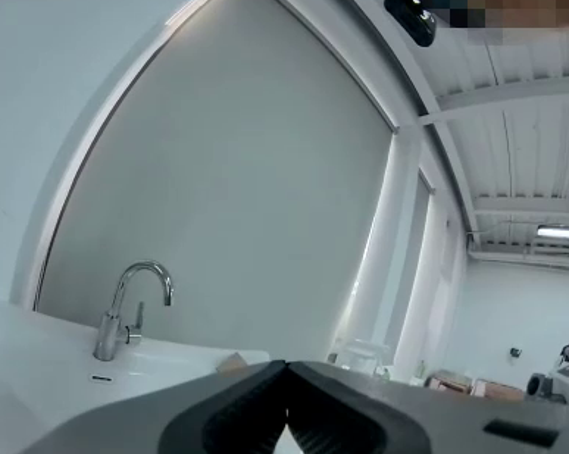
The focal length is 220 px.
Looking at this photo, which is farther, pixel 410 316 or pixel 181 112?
pixel 410 316

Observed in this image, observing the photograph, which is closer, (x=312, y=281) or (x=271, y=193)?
(x=271, y=193)

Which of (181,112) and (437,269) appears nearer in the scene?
(181,112)

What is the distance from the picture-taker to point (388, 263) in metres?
1.42

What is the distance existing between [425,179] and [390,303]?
1.69 meters

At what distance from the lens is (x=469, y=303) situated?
3083mm

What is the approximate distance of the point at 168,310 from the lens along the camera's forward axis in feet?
2.25

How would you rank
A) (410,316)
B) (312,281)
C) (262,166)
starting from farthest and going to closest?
(410,316)
(312,281)
(262,166)

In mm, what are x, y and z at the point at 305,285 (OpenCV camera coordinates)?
(107, 305, 1118)

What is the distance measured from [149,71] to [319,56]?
1.04 meters

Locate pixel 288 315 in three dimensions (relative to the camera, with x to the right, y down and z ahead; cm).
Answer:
(2.2, 44.0, 104.6)

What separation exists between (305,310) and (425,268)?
1855 mm

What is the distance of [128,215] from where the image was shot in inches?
24.56

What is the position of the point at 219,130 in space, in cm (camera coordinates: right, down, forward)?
(-25.1, -38.5, 83.2)

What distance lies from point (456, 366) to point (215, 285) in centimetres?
430.8

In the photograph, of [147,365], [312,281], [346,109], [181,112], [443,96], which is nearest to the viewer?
[147,365]

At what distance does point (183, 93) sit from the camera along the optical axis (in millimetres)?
738

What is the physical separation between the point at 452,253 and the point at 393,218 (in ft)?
6.68

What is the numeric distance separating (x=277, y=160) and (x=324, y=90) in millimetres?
636

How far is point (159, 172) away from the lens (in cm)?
69.0

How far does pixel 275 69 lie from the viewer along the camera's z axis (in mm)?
1016

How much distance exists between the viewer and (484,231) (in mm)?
3107

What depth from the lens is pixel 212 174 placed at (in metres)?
0.81
